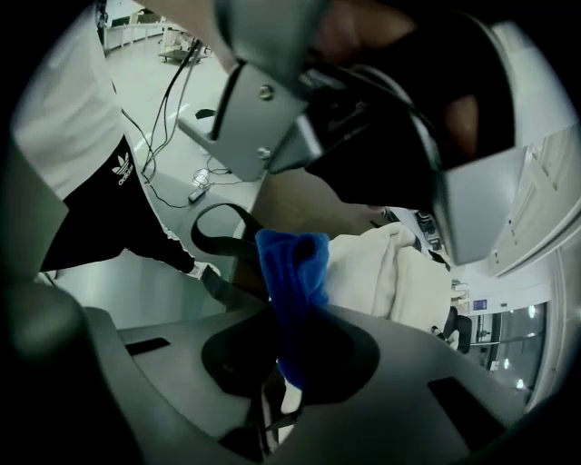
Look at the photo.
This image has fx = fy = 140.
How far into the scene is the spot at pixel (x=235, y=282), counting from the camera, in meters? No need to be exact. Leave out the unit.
0.15
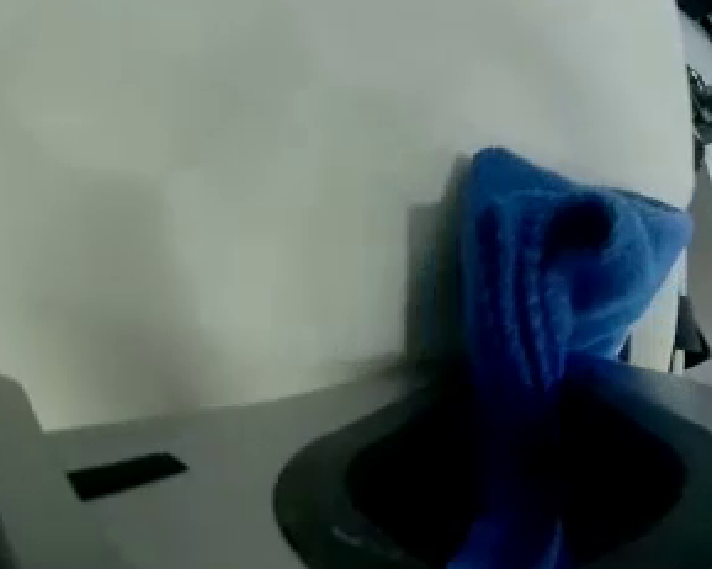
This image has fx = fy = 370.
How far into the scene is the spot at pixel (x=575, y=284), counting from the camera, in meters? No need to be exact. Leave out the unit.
0.08
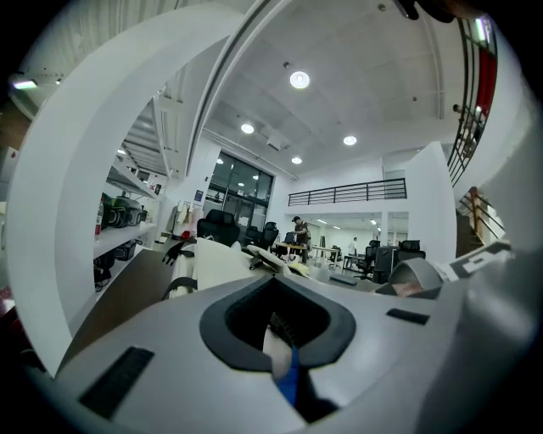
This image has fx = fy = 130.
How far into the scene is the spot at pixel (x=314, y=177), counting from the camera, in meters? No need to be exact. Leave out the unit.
6.88
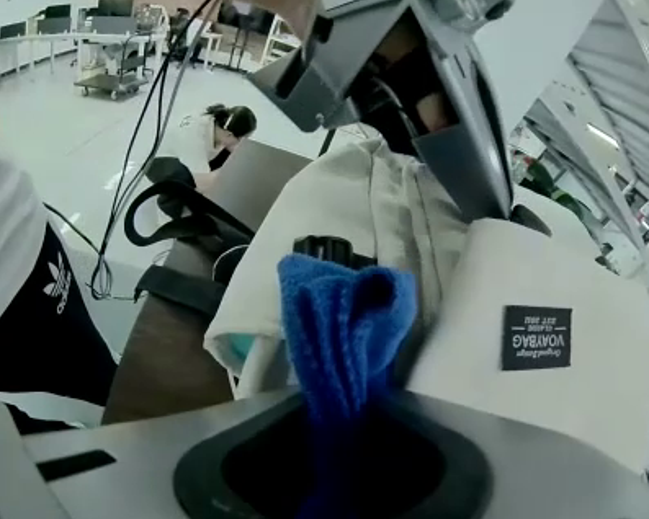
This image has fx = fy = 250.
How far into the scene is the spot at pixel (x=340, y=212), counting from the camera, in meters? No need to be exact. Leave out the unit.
0.16
